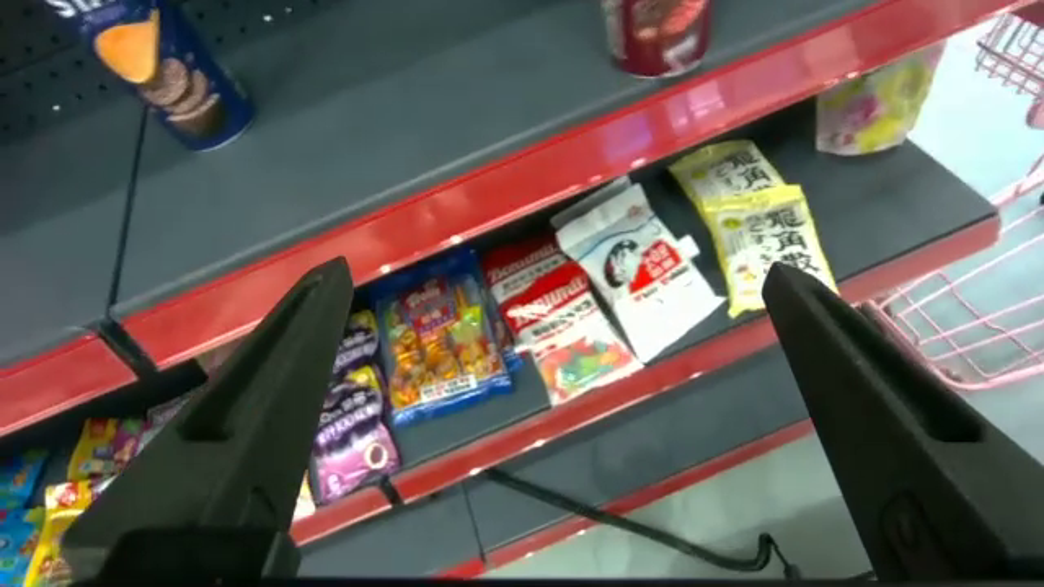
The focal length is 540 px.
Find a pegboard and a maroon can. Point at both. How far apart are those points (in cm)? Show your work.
Pegboard: pixel (56, 80), depth ≈ 49.5 cm
Maroon can: pixel (658, 30), depth ≈ 31.7 cm
Gap in the image plane ≈ 51.3 cm
Depth gap = 49.5 − 31.7 = 17.8 cm
Distance = √(gap in the image plane² + depth gap²) = √(51.3² + 17.8²) = 54.3 cm
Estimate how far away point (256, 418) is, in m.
0.082
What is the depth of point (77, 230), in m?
0.414
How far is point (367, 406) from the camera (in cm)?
72.7
